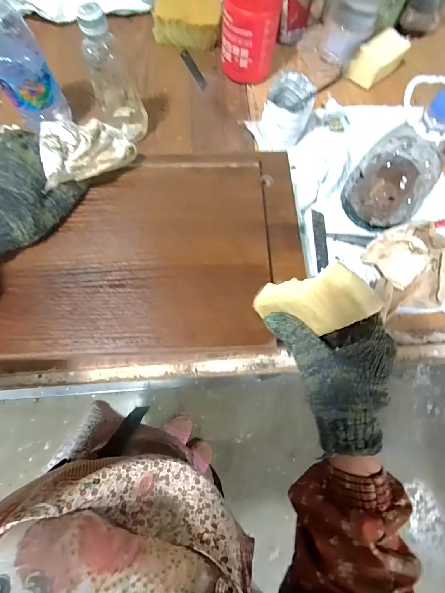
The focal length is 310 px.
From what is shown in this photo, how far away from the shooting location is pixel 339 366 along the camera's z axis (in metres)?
0.232

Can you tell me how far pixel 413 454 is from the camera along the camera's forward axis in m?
1.150

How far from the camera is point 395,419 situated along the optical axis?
1.204 meters

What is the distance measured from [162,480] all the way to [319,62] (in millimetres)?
672

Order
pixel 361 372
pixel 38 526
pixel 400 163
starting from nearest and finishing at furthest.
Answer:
1. pixel 38 526
2. pixel 361 372
3. pixel 400 163

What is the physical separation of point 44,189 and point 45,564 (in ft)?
0.905

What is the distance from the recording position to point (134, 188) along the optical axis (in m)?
0.319

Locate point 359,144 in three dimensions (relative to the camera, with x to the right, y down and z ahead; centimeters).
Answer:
(21.1, -23.5, 47.5)

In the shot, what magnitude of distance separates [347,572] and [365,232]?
0.384 m

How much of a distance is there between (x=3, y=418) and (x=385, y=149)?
1432 millimetres

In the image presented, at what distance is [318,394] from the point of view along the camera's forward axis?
23.6cm

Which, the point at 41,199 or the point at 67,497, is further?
the point at 41,199

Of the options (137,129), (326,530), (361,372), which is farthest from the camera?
(137,129)

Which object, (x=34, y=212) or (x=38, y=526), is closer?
(x=38, y=526)

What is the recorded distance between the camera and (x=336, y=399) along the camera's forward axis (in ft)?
0.752

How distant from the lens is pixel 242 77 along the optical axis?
50.9 cm

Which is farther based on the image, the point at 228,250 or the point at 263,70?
the point at 263,70

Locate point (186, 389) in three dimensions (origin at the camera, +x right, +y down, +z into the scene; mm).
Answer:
(-136, 350, 1153)

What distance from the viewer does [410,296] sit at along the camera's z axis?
15.83 inches

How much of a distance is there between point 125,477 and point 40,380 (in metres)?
0.205

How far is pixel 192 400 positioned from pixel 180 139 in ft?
3.033

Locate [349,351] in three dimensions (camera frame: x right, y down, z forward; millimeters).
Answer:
(97, 42, 234)

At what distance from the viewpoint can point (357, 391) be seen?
22.4 cm
